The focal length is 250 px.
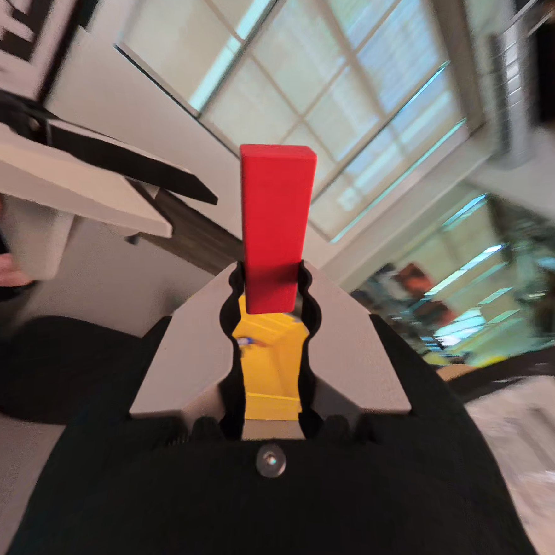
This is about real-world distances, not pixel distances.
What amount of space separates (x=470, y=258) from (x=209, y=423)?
20.129 ft

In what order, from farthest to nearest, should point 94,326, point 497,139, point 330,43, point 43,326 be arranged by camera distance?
point 497,139, point 330,43, point 94,326, point 43,326

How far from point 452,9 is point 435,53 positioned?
30.3 centimetres

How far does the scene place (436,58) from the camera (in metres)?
2.626

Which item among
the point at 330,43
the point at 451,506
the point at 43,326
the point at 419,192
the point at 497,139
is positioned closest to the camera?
the point at 451,506

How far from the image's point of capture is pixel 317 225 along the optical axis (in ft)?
11.456

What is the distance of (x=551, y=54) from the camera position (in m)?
2.493

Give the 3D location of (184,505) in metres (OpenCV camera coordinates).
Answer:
(-0.016, 0.040, 0.043)

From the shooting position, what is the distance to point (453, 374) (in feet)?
1.697

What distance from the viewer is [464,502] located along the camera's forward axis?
1.82 inches

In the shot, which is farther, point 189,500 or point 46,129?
point 46,129

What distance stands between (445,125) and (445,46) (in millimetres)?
805

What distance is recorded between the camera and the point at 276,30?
216.7cm

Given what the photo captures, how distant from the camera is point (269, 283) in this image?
0.439 feet

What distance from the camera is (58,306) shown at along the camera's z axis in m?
0.343

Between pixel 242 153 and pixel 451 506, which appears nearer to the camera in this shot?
pixel 451 506

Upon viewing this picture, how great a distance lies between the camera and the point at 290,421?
1.700ft

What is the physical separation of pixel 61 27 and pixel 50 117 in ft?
1.831

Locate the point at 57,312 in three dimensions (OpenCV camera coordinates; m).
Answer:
(-0.295, 0.047, 0.336)

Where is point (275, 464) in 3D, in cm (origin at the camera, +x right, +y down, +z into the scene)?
(0.0, 3.8, 5.1)

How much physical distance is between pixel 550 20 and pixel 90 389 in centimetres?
358.1

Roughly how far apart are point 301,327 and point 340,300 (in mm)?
545

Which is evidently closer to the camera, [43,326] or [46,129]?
[46,129]
